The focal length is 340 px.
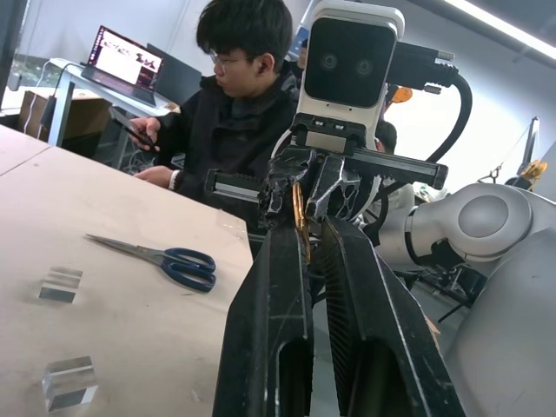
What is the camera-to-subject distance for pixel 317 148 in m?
0.172

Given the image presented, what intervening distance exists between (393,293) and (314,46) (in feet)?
0.428

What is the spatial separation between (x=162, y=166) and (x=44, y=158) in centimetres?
37.1

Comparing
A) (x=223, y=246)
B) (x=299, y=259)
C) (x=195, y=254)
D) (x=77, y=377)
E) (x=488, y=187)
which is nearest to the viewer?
(x=299, y=259)

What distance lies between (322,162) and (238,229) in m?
0.552

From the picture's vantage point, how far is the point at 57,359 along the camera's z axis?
0.891 feet

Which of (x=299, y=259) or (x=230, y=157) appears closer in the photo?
(x=299, y=259)

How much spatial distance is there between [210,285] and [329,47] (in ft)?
1.163

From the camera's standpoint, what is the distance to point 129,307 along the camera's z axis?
14.08 inches

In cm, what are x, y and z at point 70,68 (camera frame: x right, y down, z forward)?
(-83.7, -54.9, 136.8)

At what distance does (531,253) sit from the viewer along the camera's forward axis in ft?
0.867

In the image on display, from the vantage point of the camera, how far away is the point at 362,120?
0.566 ft

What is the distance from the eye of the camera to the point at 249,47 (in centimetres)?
84.7

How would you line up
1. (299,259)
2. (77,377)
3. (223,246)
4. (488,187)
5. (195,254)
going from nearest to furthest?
(299,259)
(77,377)
(488,187)
(195,254)
(223,246)

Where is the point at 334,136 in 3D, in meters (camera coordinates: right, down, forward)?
(0.027, -0.035, 0.173)

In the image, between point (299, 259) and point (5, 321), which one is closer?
point (299, 259)

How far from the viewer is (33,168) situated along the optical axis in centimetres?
50.9

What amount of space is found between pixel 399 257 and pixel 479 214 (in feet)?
0.281

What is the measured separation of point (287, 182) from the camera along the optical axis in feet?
0.387

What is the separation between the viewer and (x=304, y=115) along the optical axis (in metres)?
0.181

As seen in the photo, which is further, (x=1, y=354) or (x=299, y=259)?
(x=1, y=354)

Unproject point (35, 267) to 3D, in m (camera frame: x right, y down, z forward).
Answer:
(-0.246, 0.062, 0.342)
